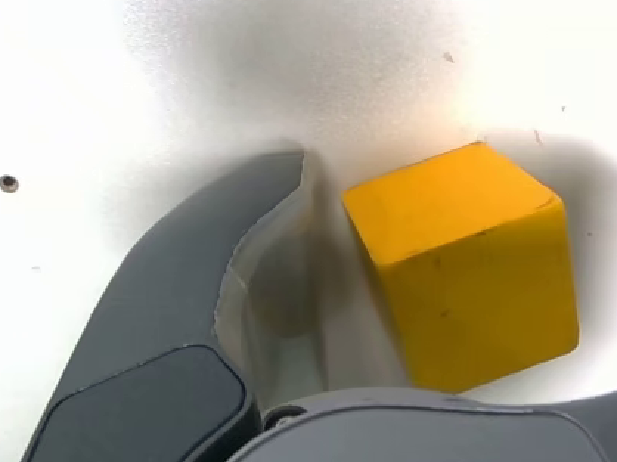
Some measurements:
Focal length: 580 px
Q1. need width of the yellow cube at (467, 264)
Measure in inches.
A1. 1.6in

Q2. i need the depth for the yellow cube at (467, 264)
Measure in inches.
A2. 4.7in

